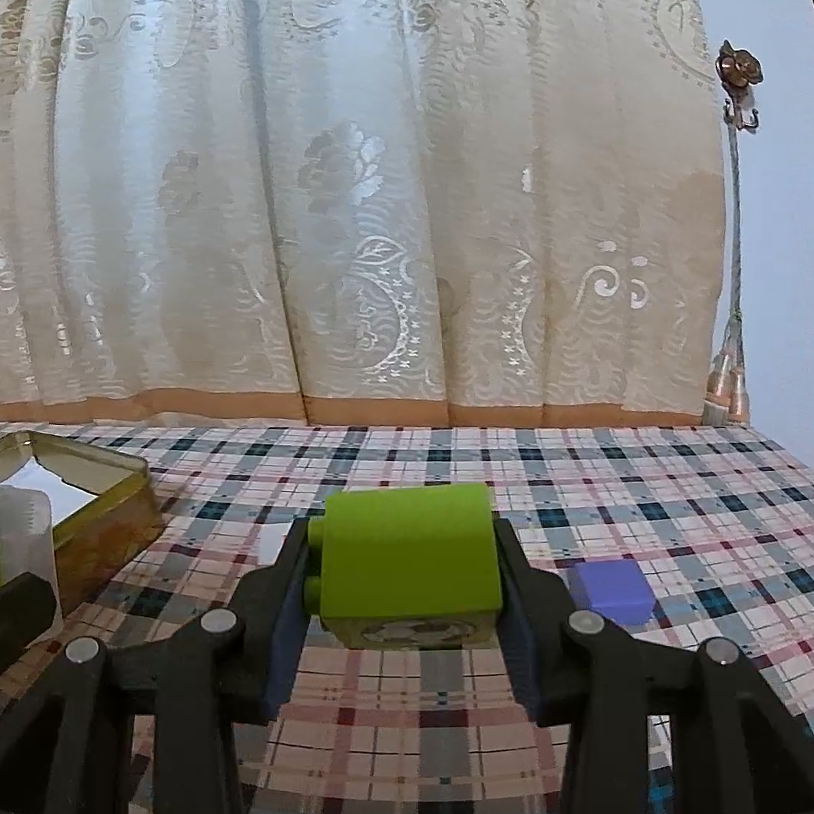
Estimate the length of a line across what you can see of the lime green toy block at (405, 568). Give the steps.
Real span ≈ 3.8 cm
Endpoints: (320, 574), (498, 562)
Span in pixels = √((498 - 320)² + (574 - 562)²) = 178 px
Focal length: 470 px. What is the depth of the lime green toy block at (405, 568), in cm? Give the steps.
Distance = focal length · real span / span in pixels = 470 · 3.8 / 178 = 10.0 cm
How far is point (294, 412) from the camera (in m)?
0.493
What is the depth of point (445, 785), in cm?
13.9
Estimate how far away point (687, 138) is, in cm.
34.4
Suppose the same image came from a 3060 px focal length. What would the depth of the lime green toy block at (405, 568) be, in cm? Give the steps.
Distance = focal length · real span / span in pixels = 3060 · 3.8 / 178 = 65.3 cm
